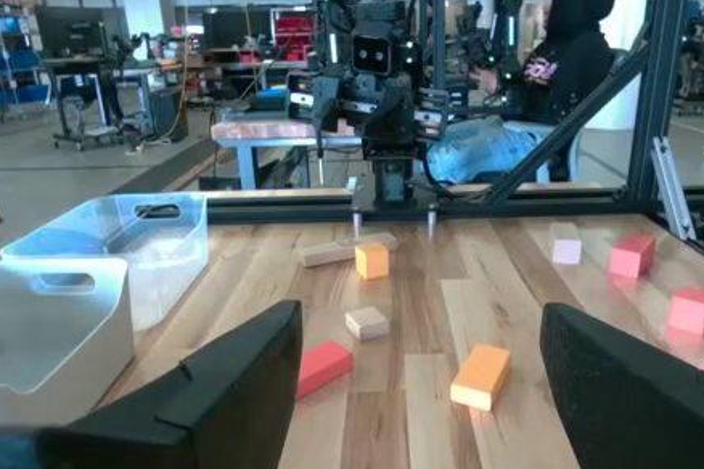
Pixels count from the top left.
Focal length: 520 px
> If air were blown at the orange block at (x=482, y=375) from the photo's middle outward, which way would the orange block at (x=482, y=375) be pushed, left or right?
Right
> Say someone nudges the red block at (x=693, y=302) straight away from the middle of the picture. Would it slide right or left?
Right
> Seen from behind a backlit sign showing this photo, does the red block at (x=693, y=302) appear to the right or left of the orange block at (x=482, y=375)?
Left
